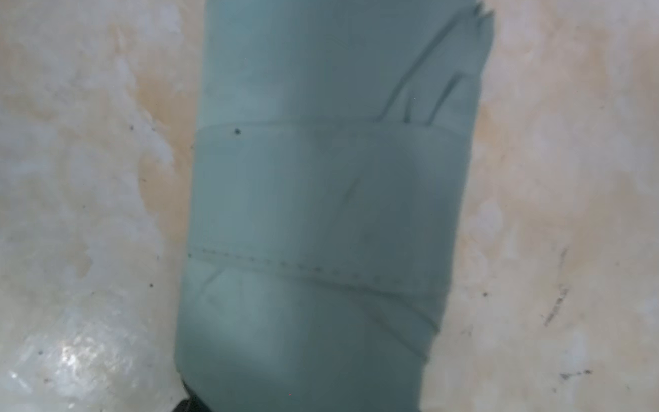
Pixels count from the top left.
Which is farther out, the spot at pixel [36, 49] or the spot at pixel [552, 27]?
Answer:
spot at pixel [552, 27]
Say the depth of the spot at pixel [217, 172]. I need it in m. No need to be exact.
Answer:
0.10
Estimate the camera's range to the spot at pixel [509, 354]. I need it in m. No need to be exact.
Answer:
0.13
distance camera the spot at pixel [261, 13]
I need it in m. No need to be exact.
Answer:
0.10
